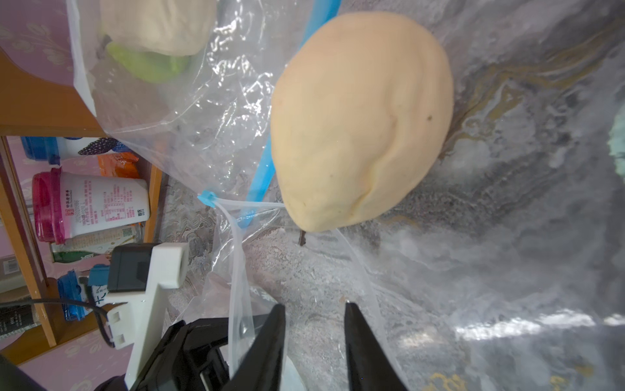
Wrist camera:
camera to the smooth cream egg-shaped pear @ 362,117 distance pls around 8 cm
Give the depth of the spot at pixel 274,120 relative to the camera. around 9 cm
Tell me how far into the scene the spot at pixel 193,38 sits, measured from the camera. around 19 cm
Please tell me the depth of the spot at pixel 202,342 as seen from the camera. around 17 cm
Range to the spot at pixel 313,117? around 8 cm
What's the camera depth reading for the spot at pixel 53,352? around 50 cm
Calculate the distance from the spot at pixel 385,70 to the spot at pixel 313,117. around 3 cm
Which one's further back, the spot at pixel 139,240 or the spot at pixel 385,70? the spot at pixel 139,240
